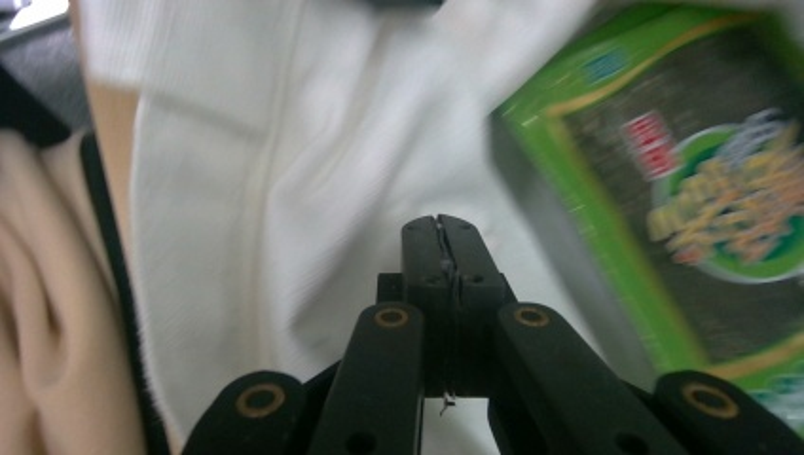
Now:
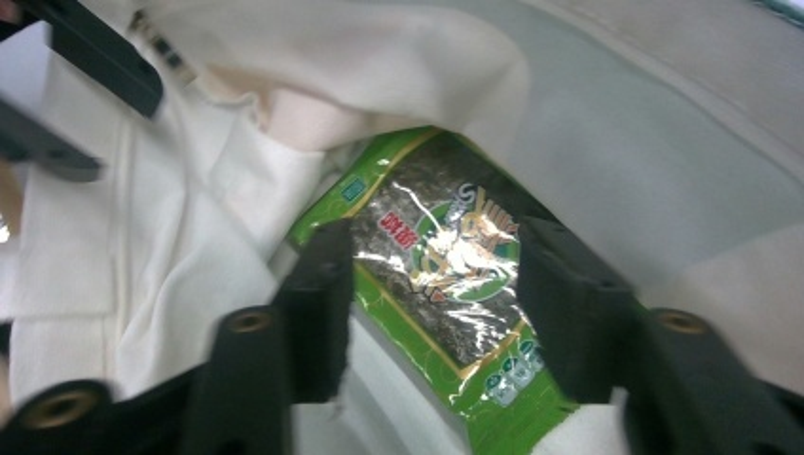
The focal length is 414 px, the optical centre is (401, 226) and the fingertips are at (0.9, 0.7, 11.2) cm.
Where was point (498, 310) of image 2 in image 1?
[776, 303]
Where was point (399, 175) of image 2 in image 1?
[673, 66]
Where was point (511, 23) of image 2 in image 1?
out of view
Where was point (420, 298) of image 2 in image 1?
[658, 252]
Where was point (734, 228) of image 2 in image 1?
out of view
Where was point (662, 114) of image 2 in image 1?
out of view
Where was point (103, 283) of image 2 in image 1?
[262, 81]
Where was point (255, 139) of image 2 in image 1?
out of view
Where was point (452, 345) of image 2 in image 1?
[701, 329]
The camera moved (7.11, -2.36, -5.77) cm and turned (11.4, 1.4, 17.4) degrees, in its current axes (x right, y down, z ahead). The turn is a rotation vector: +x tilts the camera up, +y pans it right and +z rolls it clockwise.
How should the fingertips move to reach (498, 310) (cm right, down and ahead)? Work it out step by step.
In image 1: (776, 303)
Lens distortion: small
Corrected for the turn = (776, 303) rotated by (-11.4, -1.4, -17.4) degrees = (787, 270)
Shift in x = 787 − 498 = 289 px
Pixels from centre = 787 − 401 = 386 px
Depth = (focal length × move right − pixels from centre × move ahead) / shift = (414 × 7.11 − 386 × (-5.77)) / 289 = (2943.54 − (-2227.22)) / 289 = 5170.76 / 289 = 17.9 cm
Right of the camera = (x − centre x) × depth / focal length = (498 − 401) × 17.9 / 414 = 4.2 cm
Down from the camera = (y − centre y) × depth / focal length = (310 − 226) × 17.9 / 414 = 3.6 cm
Offset = (right, down, depth) − fingertips = (4.2, 3.6, 17.9) − (0.9, 0.7, 11.2) = (3.3, 2.9, 6.7) cm
Would the fingertips close on that exact spot? no
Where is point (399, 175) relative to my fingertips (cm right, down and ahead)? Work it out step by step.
In image 1: (673, 66)
Lens distortion: small
Corrected for the turn = (673, 66) rotated by (-11.4, -1.4, -17.4) degrees = (598, 90)
Shift in x = 598 − 399 = 199 px
Pixels from centre = 598 − 401 = 197 px
Depth = (focal length × move right − pixels from centre × move ahead) / shift = (414 × 7.11 − 197 × (-5.77)) / 199 = (2943.54 − (-1136.69)) / 199 = 4080.23 / 199 = 20.5 cm
Right of the camera = (x − centre x) × depth / focal length = (399 − 401) × 20.5 / 414 = -0.1 cm
Down from the camera = (y − centre y) × depth / focal length = (175 − 226) × 20.5 / 414 = -2.5 cm
Offset = (right, down, depth) − fingertips = (-0.1, -2.5, 20.5) − (0.9, 0.7, 11.2) = (-1.0, -3.2, 9.3) cm
Would the fingertips close on that exact spot? no
